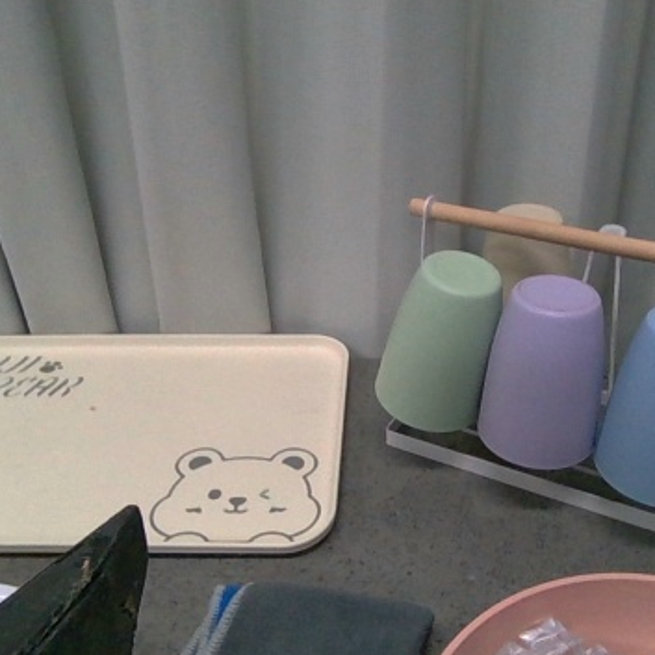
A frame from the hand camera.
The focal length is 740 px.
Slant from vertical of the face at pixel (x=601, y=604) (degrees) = 10
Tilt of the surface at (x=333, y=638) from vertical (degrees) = 86
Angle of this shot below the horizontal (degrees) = 27
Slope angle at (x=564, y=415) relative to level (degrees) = 89
